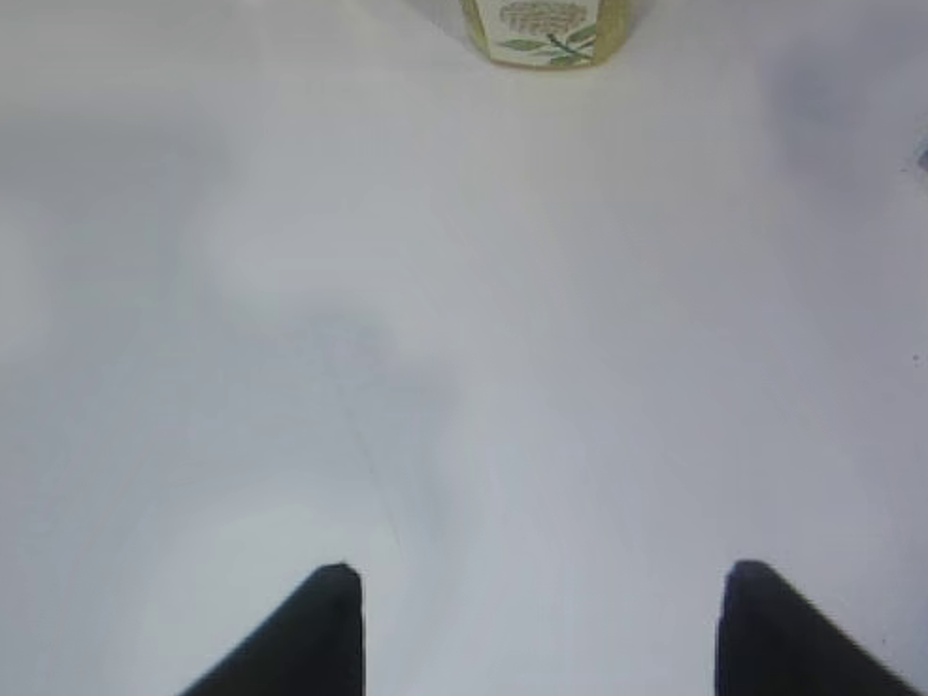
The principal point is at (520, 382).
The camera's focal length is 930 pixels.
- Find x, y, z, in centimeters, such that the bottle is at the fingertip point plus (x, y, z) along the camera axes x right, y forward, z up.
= (0.7, 18.2, 15.1)
